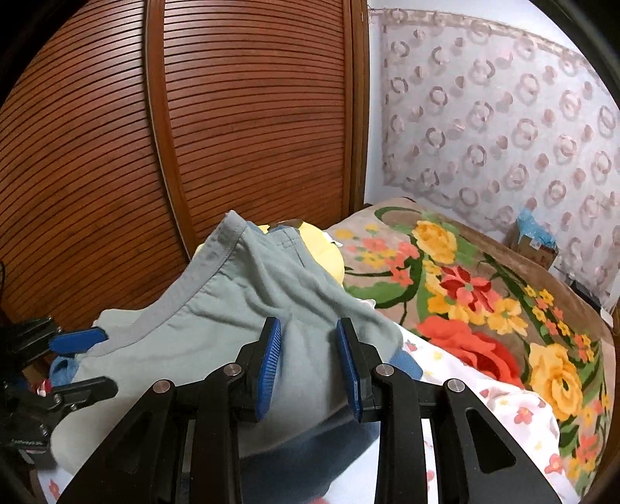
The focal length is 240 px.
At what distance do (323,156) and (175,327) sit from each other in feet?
3.443

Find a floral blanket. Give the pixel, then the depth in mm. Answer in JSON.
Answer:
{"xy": [484, 302], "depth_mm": 600}

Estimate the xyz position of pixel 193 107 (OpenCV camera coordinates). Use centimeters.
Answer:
(-32.2, -44.6, 51.4)

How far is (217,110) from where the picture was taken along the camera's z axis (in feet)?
1.892

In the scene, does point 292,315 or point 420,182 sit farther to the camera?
point 420,182

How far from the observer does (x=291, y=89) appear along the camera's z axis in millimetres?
723

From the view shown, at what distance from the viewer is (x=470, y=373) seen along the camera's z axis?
1.354 ft

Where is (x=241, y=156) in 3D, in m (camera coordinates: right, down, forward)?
(-0.220, -0.366, 0.724)

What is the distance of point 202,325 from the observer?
148 millimetres

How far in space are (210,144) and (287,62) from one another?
0.433 meters

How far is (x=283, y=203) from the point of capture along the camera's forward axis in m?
0.967

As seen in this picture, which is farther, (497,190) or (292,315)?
(497,190)

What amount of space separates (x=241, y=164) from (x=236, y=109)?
0.195 m

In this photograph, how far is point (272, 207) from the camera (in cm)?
92.8

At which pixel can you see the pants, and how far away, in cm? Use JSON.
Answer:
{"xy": [233, 311], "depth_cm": 15.0}

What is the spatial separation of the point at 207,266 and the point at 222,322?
1.73 inches

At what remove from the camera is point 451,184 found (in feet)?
4.341

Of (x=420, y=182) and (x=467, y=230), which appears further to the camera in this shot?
(x=420, y=182)

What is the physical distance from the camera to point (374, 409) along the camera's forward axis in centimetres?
6.4
